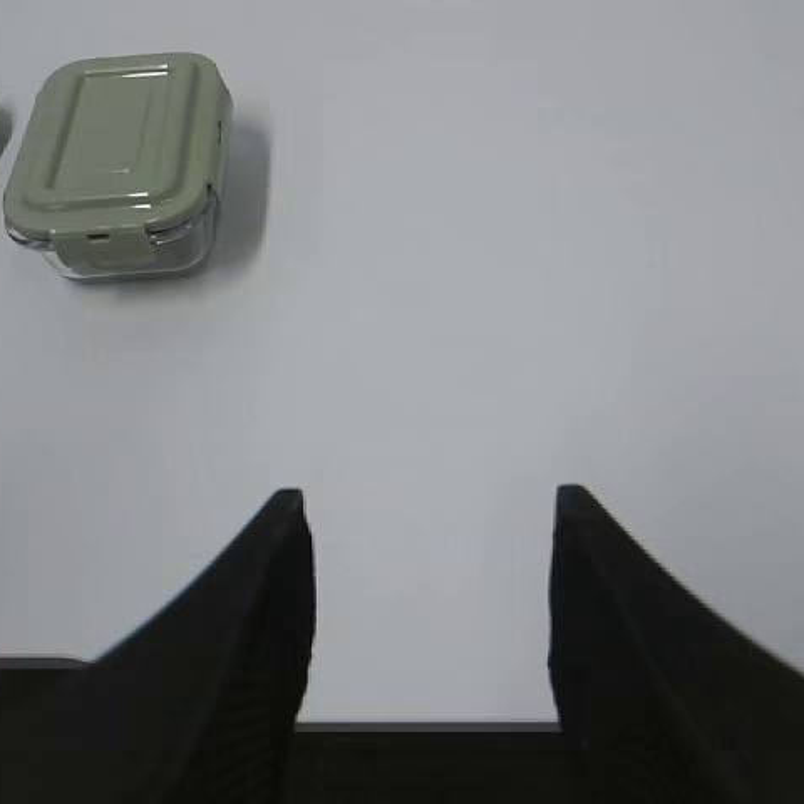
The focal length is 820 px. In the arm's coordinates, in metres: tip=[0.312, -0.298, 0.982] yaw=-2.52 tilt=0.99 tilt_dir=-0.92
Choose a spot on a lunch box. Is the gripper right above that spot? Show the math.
Lunch box: pixel (118, 159)
Going straight down, the gripper lands at: (444, 748)
Gap right in the picture ≈ -0.157 m
Gap up in the picture ≈ 0.271 m
Picture right, in the arm's axes = (cos(yaw), sin(yaw)) = (cos(-2.52), sin(-2.52)) = (-0.813, -0.582)
Picture up, in the arm's axes = (-sin(yaw), cos(yaw)) = (0.582, -0.813)
Move = gap right × picture right + gap up × picture up = -0.157 × (-0.813, -0.582) + 0.271 × (0.582, -0.813) = (0.285, -0.129) m
New position = tip + move = (0.312, -0.298) + (0.285, -0.129) = (0.597, -0.427) m
Length of the move = √(0.285² + (-0.129)²) = 0.313 m
Lined up (within 0.02 m)? 0.313 ≥ 0.02, so no
